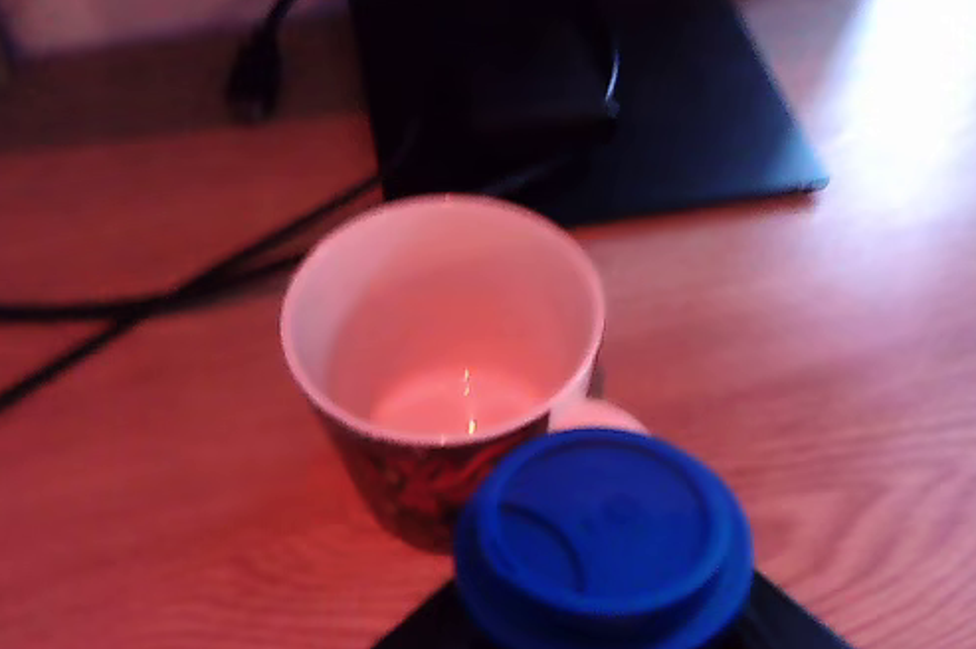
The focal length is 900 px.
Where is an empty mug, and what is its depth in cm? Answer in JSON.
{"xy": [446, 369], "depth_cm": 29.8}
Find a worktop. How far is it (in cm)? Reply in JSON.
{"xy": [957, 388], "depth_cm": 31.6}
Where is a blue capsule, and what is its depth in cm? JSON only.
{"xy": [604, 574], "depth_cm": 8.9}
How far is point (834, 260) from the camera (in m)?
0.351
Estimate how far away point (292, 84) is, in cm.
40.4
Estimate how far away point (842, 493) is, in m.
0.290
